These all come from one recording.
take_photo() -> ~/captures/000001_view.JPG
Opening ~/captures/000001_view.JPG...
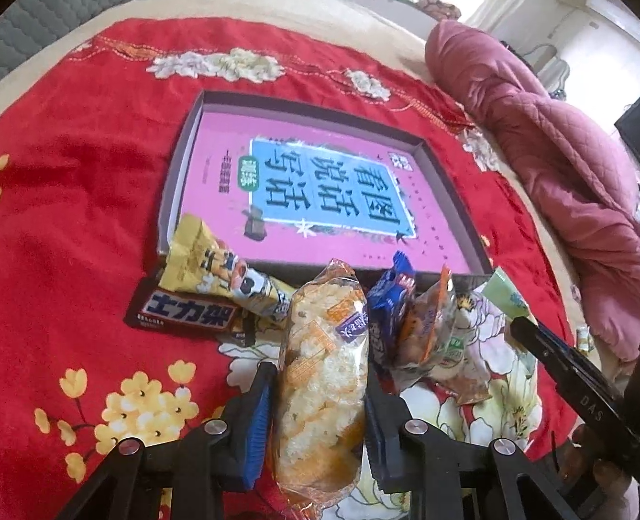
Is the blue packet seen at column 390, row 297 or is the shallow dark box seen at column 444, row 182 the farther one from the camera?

The shallow dark box is further away.

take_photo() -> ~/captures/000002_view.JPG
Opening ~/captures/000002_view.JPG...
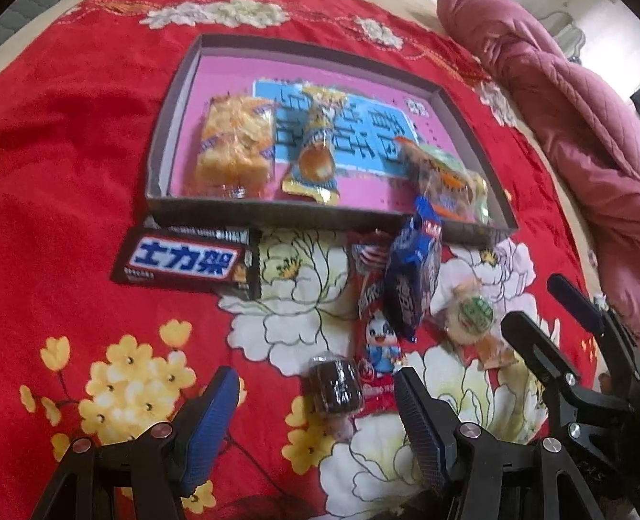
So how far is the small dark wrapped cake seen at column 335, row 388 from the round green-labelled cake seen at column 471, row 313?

Roughly 11.3 centimeters.

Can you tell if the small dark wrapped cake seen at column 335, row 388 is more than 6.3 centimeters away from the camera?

yep

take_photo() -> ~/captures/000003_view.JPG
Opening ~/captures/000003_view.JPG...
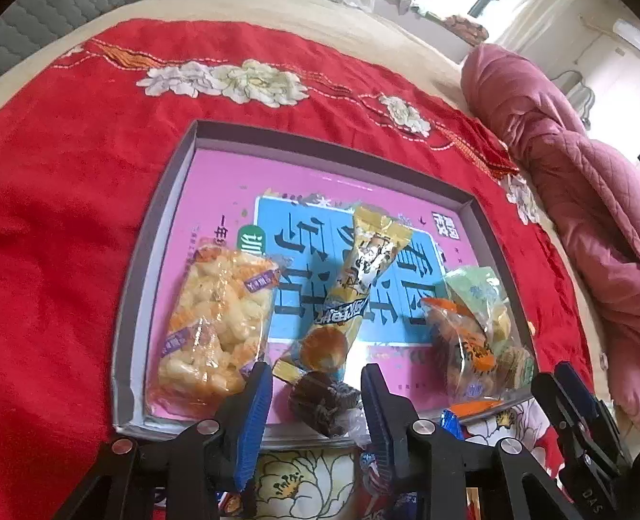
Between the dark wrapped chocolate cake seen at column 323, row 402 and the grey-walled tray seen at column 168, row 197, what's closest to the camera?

Pretty sure it's the dark wrapped chocolate cake.

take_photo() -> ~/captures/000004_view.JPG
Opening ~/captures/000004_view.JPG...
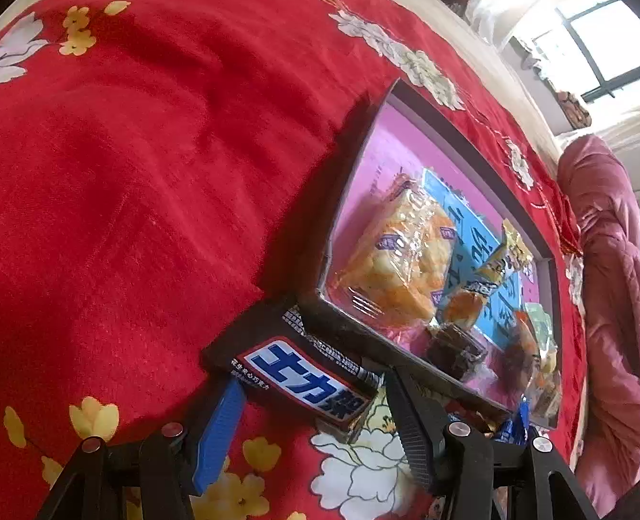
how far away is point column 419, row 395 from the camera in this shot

It's 9.1 centimeters away.

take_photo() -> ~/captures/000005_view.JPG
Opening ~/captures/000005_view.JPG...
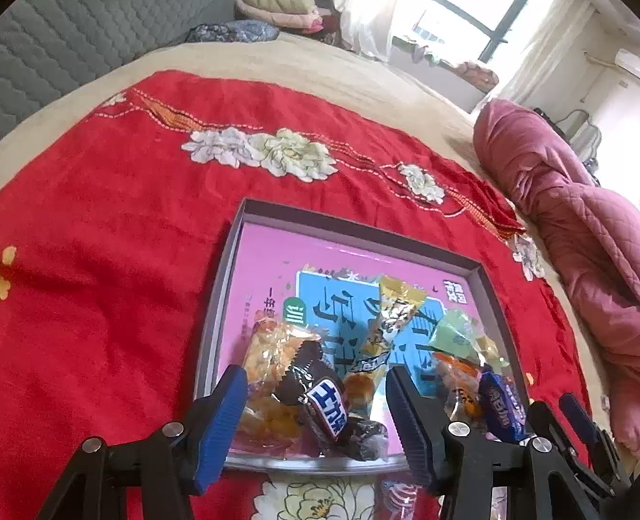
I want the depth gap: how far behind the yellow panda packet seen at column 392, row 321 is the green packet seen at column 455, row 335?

About 5.6 centimeters further away.

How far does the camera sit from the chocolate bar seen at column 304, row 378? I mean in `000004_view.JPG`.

10.2 centimeters.

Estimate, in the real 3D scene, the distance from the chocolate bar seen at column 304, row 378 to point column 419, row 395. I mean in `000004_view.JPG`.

approx 4.2 centimeters

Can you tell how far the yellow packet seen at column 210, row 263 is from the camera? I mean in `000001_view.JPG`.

Somewhere near 14.5 centimeters.

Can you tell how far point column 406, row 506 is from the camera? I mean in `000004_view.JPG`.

Maybe 12.2 centimeters.

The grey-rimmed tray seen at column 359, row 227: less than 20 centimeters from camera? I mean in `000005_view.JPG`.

nope

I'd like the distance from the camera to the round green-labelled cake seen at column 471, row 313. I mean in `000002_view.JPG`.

Roughly 18.5 centimeters.

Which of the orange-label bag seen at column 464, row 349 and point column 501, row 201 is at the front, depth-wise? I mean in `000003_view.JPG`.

The orange-label bag seen at column 464, row 349 is nearer the lens.

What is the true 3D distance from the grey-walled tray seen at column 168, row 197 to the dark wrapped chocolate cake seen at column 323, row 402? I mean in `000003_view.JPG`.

15.7 centimeters or so.

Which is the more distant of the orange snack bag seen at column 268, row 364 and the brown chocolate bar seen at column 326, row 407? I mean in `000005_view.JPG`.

I'd go with the orange snack bag.

